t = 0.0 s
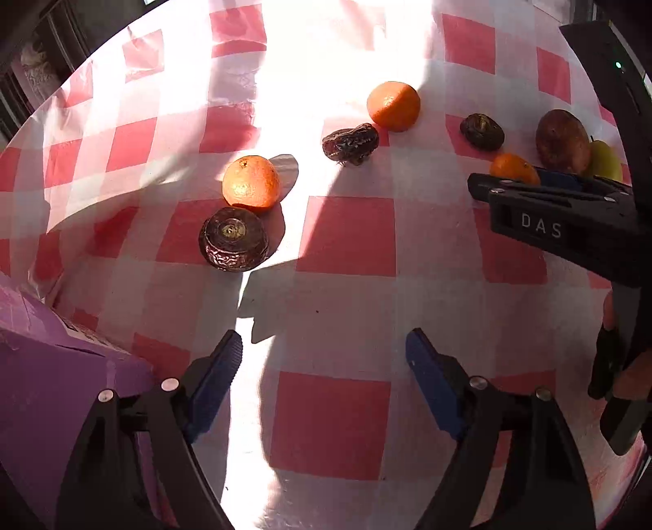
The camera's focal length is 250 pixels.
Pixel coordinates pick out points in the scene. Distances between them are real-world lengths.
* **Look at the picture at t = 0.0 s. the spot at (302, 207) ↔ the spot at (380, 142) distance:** 86 mm
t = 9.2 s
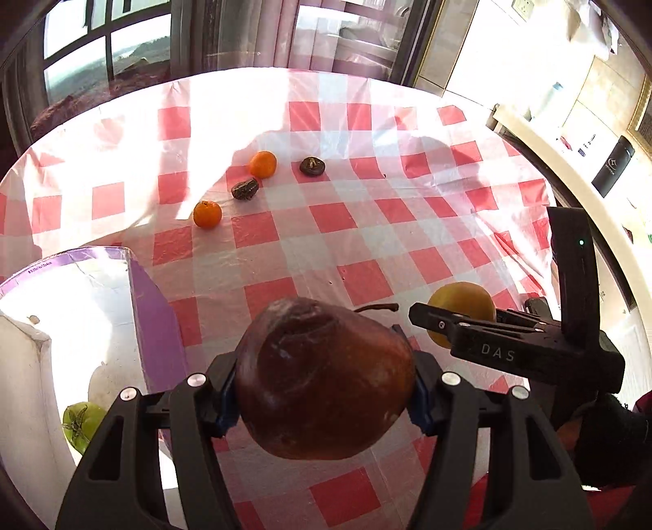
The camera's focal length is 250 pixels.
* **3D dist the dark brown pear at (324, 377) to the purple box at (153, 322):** 159 mm
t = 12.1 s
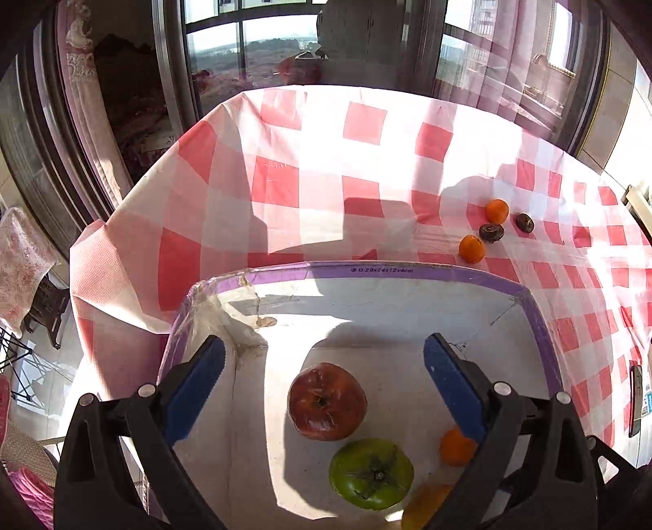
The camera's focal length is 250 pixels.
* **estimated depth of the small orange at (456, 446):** 163 mm
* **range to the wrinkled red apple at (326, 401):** 166 mm
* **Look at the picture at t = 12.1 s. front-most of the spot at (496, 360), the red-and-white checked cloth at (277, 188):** the spot at (496, 360)
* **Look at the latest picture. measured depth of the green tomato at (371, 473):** 136 mm
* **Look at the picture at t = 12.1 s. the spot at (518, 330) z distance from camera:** 157 mm
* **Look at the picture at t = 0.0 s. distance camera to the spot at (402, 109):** 159 mm
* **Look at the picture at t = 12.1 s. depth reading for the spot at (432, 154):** 350 mm
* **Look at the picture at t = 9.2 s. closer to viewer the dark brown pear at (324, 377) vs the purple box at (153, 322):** the dark brown pear
